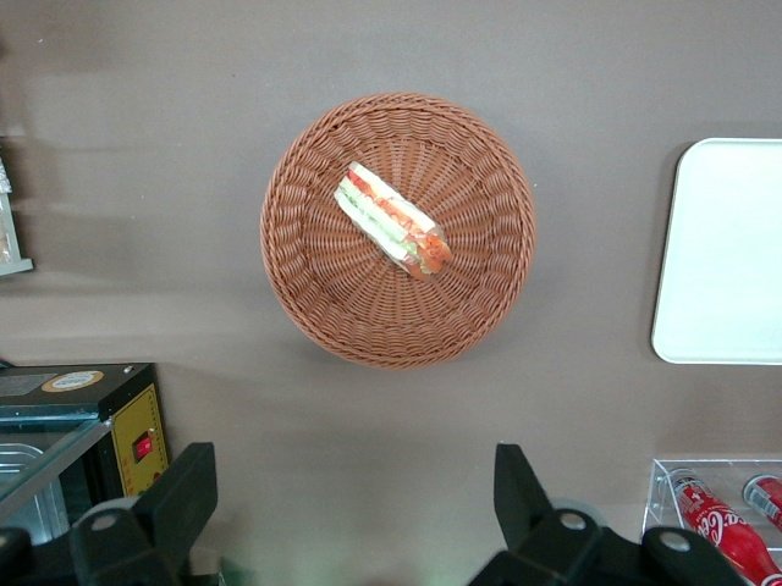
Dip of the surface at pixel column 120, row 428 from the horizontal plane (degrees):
89 deg
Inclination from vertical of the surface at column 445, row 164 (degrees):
89 deg
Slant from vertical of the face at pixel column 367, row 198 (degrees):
39 deg
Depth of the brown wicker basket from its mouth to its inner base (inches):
1.6 inches
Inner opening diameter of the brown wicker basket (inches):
10.8 inches
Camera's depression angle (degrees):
77 deg
